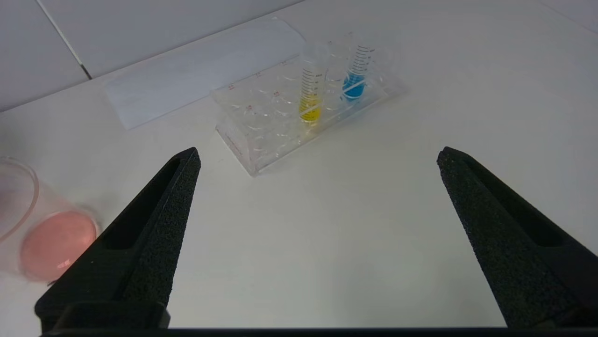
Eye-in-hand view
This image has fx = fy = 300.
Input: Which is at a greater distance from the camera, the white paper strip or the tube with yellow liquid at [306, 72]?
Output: the white paper strip
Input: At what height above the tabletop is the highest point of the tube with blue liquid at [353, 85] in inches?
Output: 4.4 in
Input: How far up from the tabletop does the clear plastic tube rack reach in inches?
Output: 4.6 in
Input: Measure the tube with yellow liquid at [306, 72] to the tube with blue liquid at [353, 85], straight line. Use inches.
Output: 3.1 in
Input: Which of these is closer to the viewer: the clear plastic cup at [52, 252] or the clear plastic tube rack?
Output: the clear plastic cup
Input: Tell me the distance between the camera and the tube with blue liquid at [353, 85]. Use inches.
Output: 14.2 in
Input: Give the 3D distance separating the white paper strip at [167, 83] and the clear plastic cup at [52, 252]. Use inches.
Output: 9.7 in
